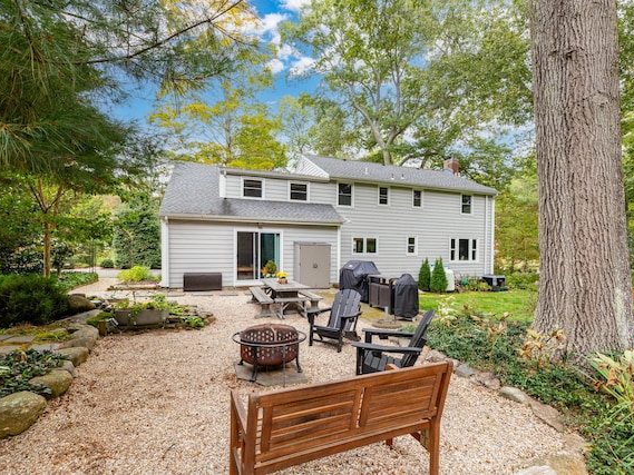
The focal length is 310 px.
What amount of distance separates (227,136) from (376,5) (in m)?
15.0

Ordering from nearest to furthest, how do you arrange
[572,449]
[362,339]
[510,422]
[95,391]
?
[572,449] < [510,422] < [95,391] < [362,339]

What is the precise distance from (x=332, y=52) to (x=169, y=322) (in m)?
18.4

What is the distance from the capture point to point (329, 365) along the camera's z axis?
4352 mm

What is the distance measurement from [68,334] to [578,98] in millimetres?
7653

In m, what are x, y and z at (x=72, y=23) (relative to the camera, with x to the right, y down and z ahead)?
(-1.77, -1.55, 2.31)

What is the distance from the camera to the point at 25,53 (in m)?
1.95

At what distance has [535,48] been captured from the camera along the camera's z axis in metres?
3.85

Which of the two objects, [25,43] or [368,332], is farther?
[368,332]

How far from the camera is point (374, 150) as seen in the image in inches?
913

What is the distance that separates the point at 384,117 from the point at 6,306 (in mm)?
20374

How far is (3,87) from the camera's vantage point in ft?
7.28

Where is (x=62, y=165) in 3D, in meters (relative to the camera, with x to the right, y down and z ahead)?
(-2.14, -0.61, 2.68)

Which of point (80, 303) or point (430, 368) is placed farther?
point (80, 303)

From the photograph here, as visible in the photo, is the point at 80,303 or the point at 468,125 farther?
the point at 468,125

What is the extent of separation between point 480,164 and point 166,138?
2205 cm

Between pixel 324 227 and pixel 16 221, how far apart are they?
876 centimetres

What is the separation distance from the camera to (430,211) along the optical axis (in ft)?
49.4

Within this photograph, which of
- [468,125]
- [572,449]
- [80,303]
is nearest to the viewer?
[572,449]

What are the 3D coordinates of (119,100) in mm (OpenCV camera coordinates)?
(-2008, -1400, 3227)

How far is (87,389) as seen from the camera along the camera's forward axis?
3512 millimetres

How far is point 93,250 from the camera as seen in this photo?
52.0 feet

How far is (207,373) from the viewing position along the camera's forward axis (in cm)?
403
